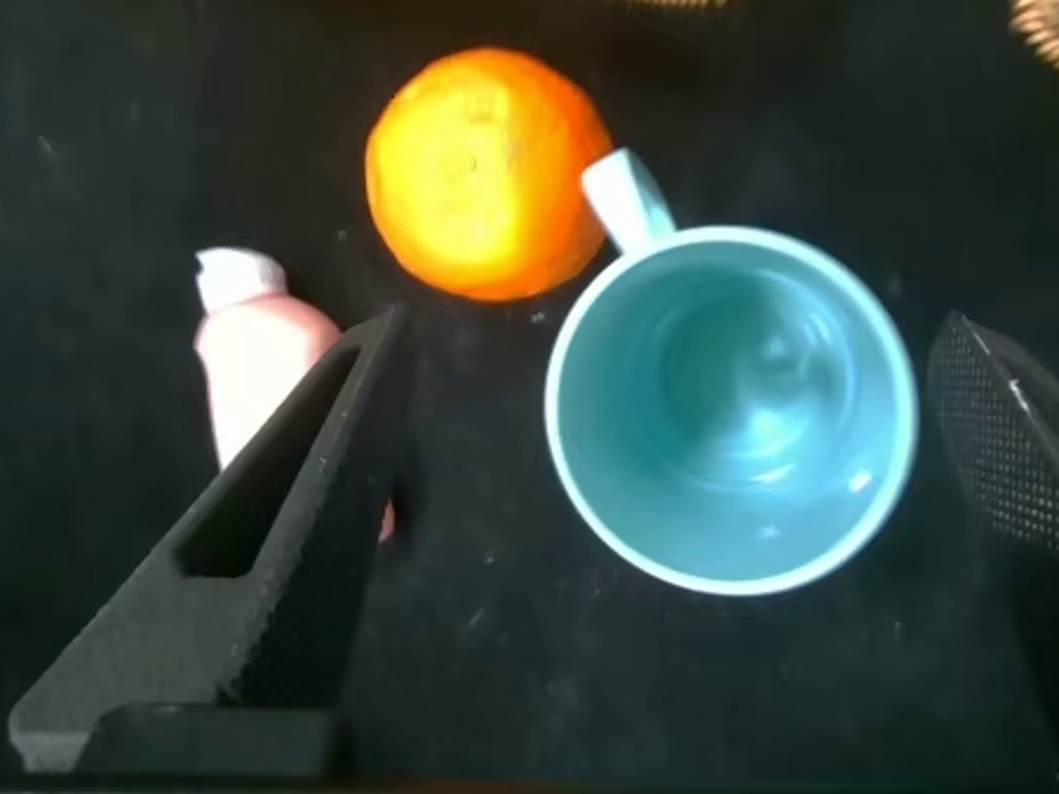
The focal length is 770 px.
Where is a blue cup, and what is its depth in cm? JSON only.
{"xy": [736, 407], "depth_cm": 24.4}
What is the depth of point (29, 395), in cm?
31.9
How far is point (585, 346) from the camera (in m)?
0.175
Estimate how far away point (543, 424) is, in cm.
27.2
